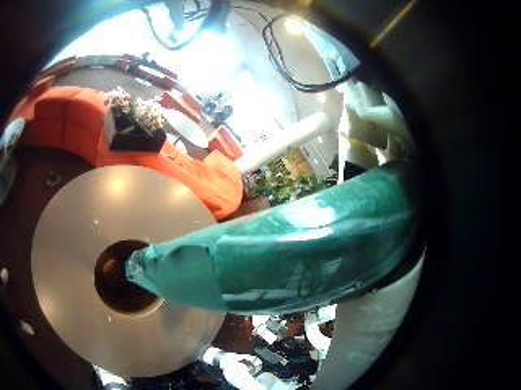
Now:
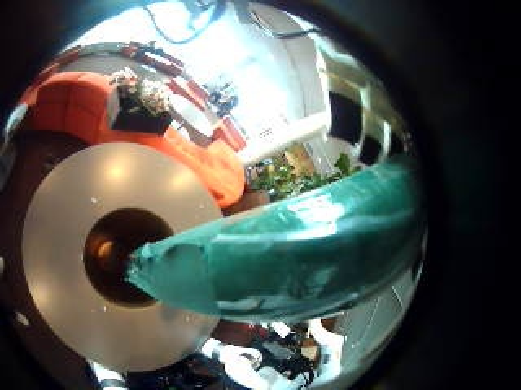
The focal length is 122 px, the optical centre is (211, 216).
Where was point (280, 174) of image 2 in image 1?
[277, 181]
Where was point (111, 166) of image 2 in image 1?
[110, 190]
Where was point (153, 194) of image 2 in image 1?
[151, 213]
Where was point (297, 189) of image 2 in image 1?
[294, 194]
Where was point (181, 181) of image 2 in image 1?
[178, 198]
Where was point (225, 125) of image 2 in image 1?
[220, 136]
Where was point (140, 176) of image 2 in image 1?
[138, 197]
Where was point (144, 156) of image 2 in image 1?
[140, 178]
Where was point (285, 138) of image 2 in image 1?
[281, 144]
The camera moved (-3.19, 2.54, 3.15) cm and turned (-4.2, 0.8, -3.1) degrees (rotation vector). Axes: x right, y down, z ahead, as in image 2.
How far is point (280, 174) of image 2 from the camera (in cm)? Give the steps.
Same point in image 1: (277, 181)
Lens distortion: too large to triangulate
Depth ≈ 202.7 cm
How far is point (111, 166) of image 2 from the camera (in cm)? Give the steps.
Same point in image 1: (110, 190)
Lens distortion: too large to triangulate
Depth ≈ 32.2 cm
